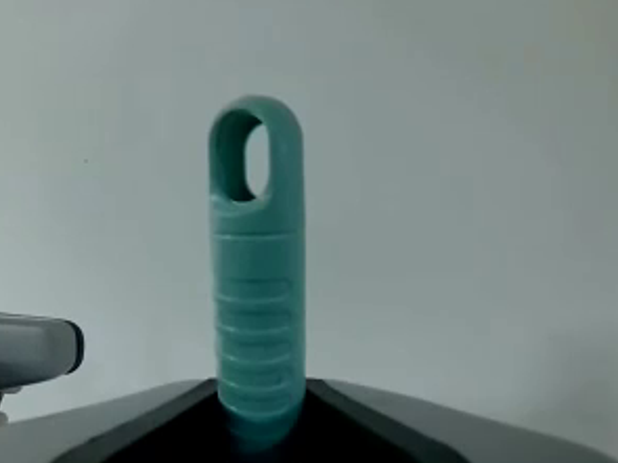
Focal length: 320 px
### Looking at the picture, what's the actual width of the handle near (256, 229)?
Measured across, the handle near (256, 229) comes to 2.2 centimeters.

